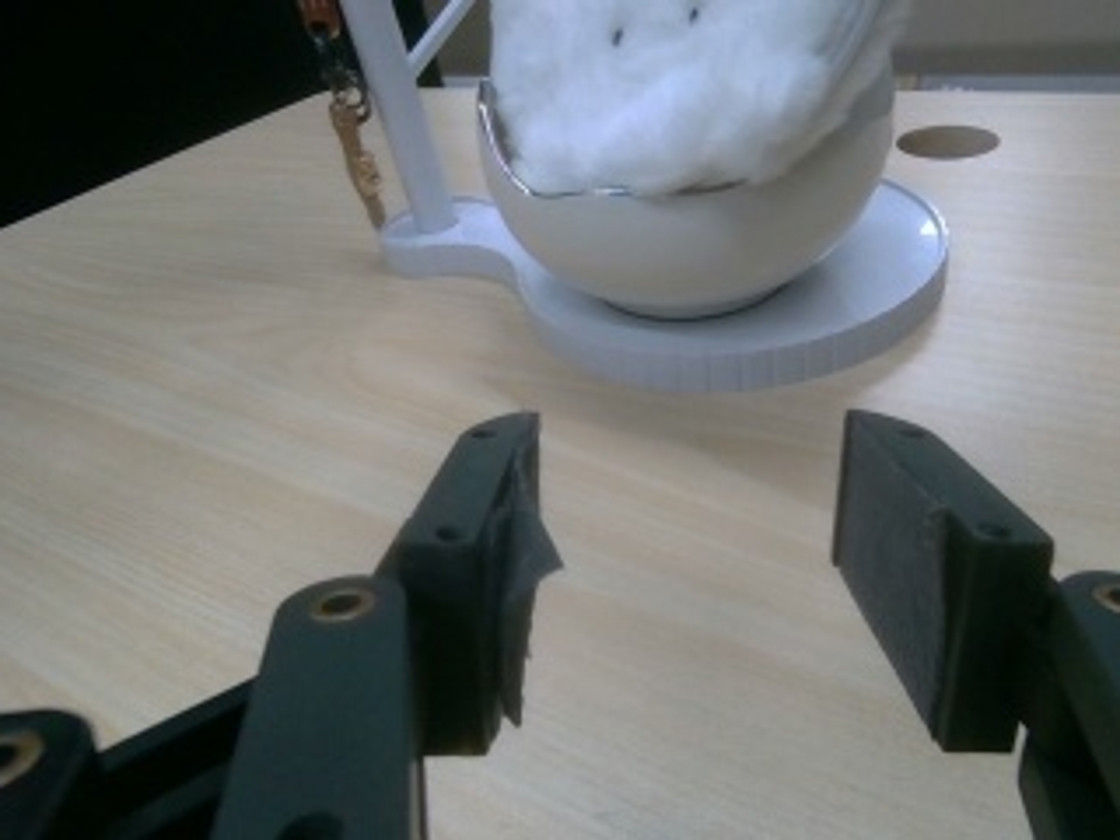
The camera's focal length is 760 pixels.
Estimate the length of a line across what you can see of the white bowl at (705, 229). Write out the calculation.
Physical span ≈ 11.5 cm
Edge pixels: (497, 205), (868, 195)
Apparent span = √((868 - 497)² + (205 - 195)²) = 371 px
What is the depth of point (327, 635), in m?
0.06
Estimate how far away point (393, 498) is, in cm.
23.3
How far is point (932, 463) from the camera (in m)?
0.09
